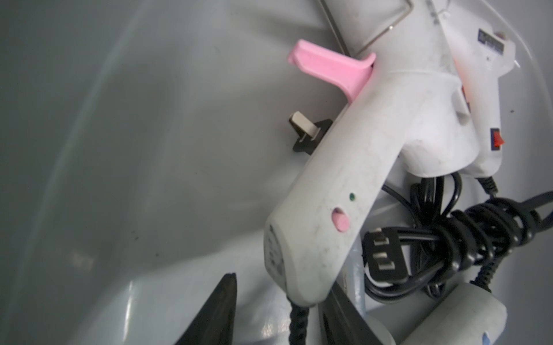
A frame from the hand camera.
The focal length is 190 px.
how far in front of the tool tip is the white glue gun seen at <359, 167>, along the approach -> 0.5 inches
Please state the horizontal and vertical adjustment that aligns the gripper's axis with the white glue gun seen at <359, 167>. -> 1.4 inches right, 2.1 inches up
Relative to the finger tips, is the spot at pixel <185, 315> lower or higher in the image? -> lower
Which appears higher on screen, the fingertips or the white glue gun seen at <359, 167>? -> the white glue gun seen at <359, 167>
